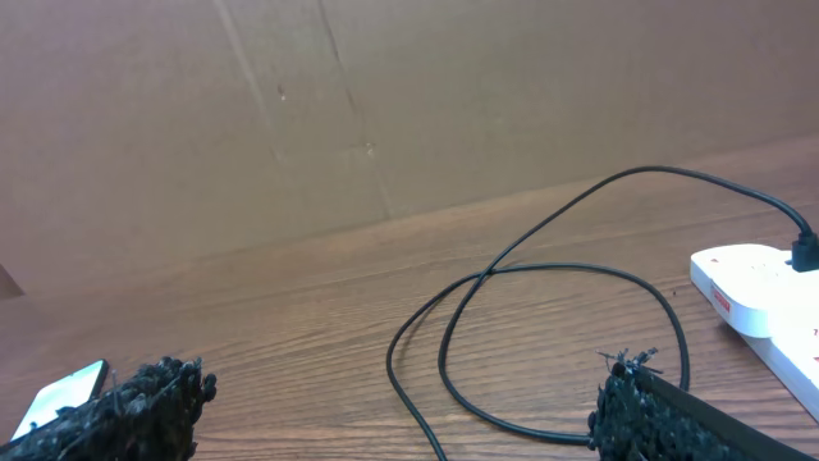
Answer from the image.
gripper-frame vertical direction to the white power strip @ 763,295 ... down
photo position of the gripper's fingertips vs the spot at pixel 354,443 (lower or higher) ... higher
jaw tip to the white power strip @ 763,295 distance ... 11.1in
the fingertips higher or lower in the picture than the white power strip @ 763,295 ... lower
